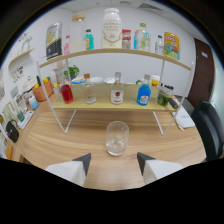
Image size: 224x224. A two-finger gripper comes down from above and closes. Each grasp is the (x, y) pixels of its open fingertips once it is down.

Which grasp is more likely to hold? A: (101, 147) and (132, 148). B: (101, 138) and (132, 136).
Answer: B

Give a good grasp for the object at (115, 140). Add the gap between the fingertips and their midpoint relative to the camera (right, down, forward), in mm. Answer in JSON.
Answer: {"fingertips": [[103, 134], [131, 135]], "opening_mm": 84, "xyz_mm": [17, 66, 250]}

